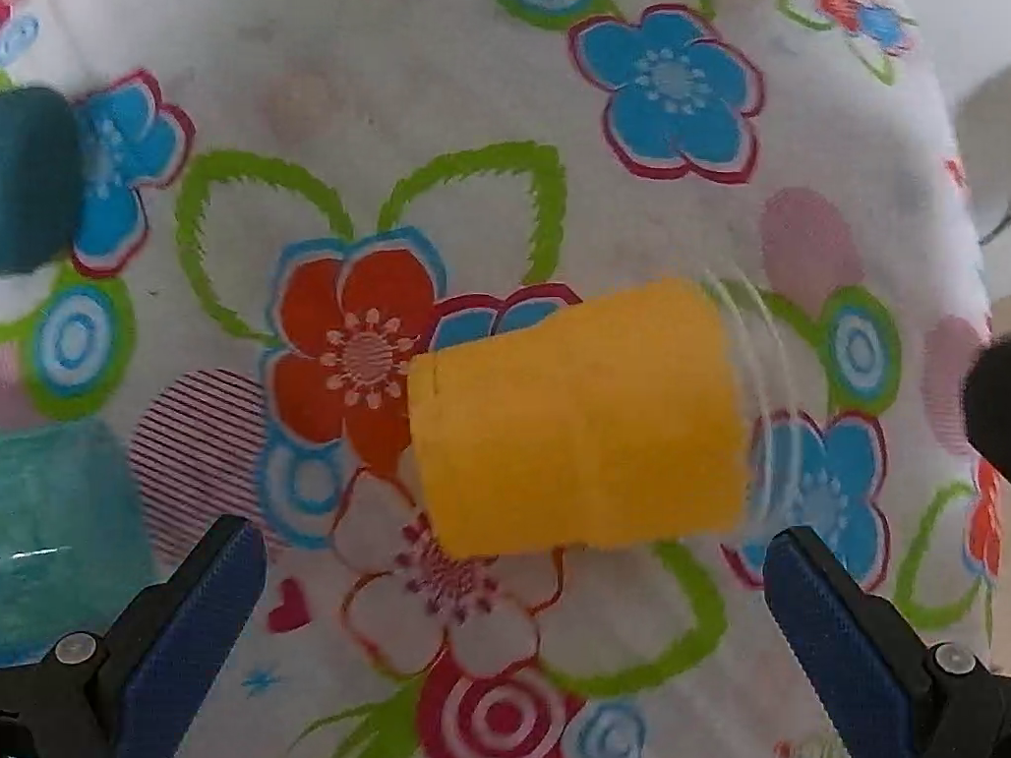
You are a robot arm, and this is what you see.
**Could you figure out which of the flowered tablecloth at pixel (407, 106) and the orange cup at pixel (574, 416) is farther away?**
flowered tablecloth

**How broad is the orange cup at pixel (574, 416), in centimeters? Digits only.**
7.1

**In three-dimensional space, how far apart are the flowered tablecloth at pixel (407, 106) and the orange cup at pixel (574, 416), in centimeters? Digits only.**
13.1

